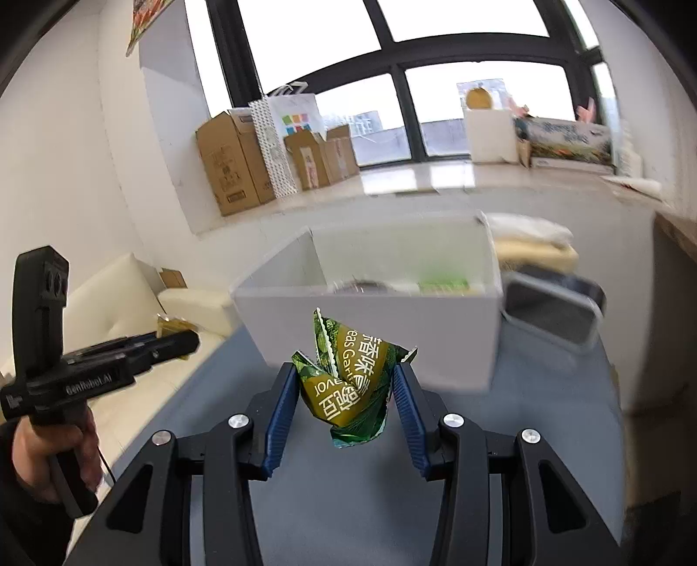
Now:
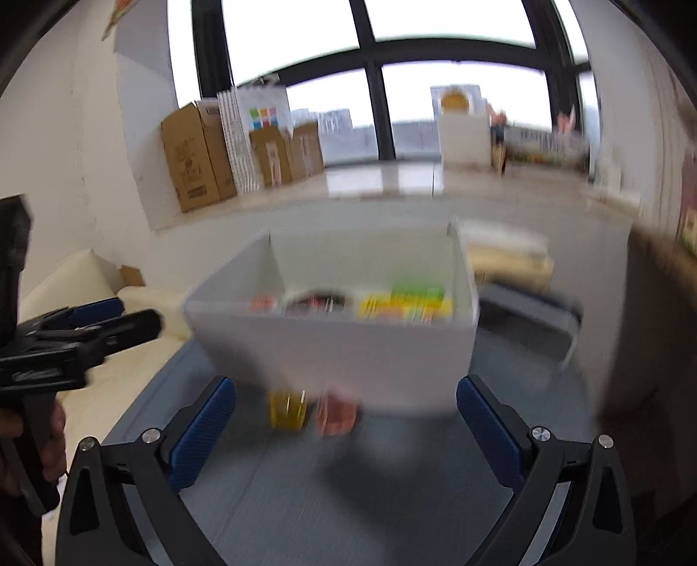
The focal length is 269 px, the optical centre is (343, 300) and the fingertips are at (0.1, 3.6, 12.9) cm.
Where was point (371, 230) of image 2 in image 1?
[407, 223]
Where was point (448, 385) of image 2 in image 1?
[479, 362]
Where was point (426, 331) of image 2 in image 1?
[454, 301]
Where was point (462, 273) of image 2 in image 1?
[488, 255]
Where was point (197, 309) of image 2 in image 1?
[247, 294]
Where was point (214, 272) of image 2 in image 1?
[263, 264]
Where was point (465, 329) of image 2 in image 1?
[488, 299]
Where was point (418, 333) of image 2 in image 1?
[447, 303]
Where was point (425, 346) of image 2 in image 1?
[455, 318]
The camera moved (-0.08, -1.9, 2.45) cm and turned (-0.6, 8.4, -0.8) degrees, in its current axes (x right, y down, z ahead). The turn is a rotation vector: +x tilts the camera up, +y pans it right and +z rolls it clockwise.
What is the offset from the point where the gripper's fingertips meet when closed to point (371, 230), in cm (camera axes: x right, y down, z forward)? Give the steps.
Same point in image 1: (407, 223)
Lens distortion: small
Without the rotation = (407, 223) rotated by (0.6, -8.4, 0.8) degrees = (368, 222)
Disparity in y = 222 - 230 = -8 px, too small to triangulate
Depth by eye ≈ 35.8 cm
Right of the camera ≈ 3.8 cm
Down from the camera ≈ -9.6 cm
Offset = (right, down, depth) - fingertips = (3.8, -9.6, 35.8) - (0.1, 3.6, 12.9) = (3.7, -13.2, 22.9) cm
Would closing now pinch that exact spot? no
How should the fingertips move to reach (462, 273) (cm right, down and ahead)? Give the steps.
Same point in image 1: (488, 255)
Lens distortion: too large to triangulate
Depth by eye ≈ 24.5 cm
Right of the camera ≈ 11.7 cm
Down from the camera ≈ -2.7 cm
Offset = (right, down, depth) - fingertips = (11.7, -2.7, 24.5) - (0.1, 3.6, 12.9) = (11.6, -6.3, 11.6) cm
Would closing now pinch that exact spot? no
